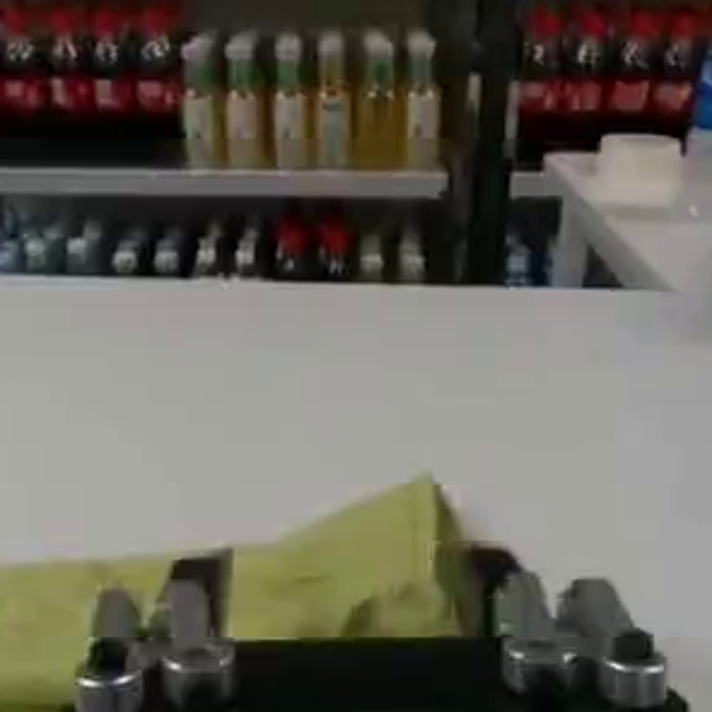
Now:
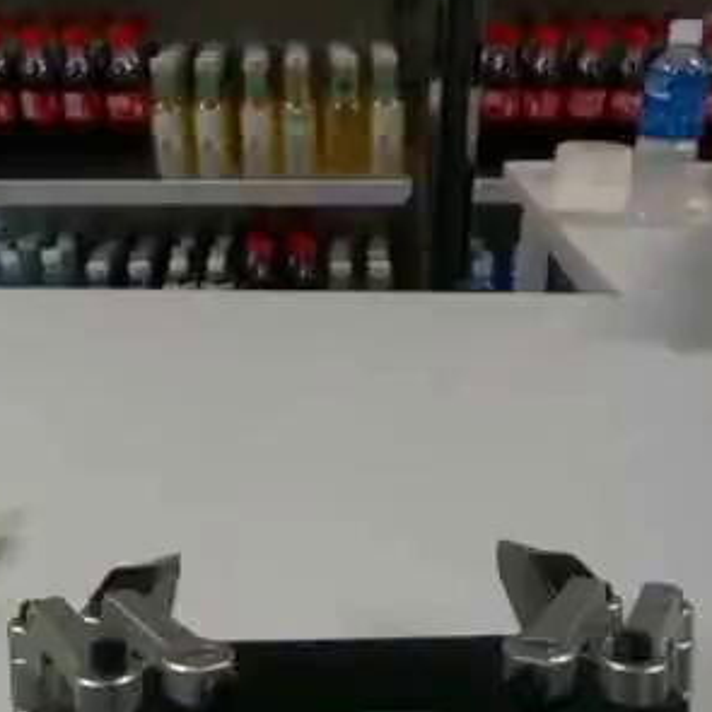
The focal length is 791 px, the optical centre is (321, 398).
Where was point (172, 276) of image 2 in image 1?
[200, 267]
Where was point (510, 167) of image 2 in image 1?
[550, 160]
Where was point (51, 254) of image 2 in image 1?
[78, 244]
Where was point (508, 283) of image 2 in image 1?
[544, 279]
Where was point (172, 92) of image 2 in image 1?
[204, 80]
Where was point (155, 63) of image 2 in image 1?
[187, 50]
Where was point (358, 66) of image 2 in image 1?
[394, 55]
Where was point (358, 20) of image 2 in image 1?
[394, 7]
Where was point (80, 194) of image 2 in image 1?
[108, 182]
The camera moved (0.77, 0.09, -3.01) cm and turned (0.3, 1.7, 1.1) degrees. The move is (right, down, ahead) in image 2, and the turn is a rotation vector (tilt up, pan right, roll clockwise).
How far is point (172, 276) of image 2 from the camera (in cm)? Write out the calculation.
Match in image 1: (200, 267)
Lens distortion: small
Without the rotation = (200, 267) rotated by (-0.3, -1.7, -1.1) degrees = (174, 273)
Shift in y = 273 − 276 = -3 px, too small to triangulate
Depth by eye ≈ 136.9 cm
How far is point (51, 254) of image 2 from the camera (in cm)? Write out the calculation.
Match in image 1: (78, 244)
Lens distortion: small
Without the rotation = (78, 244) rotated by (-0.3, -1.7, -1.1) degrees = (49, 252)
Shift in x = 49 − 51 = -2 px, too small to triangulate
Depth by eye ≈ 137.6 cm
